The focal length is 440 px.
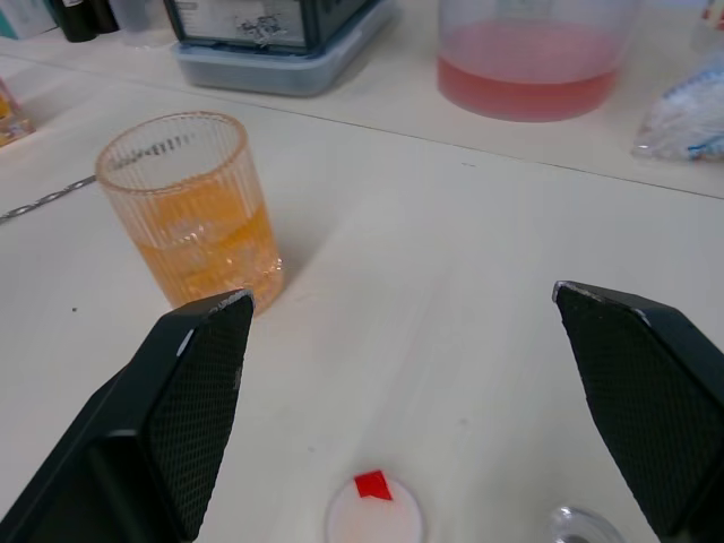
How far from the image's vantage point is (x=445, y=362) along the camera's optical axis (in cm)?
22.3

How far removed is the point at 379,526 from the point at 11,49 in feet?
2.31

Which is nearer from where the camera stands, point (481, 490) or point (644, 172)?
point (481, 490)

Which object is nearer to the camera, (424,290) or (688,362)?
(688,362)

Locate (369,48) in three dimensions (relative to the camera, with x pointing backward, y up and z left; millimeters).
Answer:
(-500, 250, -7)

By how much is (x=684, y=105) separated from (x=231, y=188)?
0.996 feet

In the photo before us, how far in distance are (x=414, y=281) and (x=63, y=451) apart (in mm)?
217

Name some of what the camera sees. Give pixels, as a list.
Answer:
- glass (198,208)

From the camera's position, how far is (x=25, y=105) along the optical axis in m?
0.44

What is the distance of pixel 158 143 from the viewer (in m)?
0.22

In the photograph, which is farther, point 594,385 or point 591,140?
point 591,140

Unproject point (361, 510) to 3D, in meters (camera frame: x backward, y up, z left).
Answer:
(-0.176, -0.097, 0.001)

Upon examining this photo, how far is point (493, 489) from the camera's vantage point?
181mm

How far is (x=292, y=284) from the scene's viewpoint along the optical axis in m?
0.26

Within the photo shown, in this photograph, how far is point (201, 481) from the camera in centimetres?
7.0

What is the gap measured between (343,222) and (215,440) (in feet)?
0.76

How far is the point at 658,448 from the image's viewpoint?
0.07 m

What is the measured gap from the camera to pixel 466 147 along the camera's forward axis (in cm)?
35.3
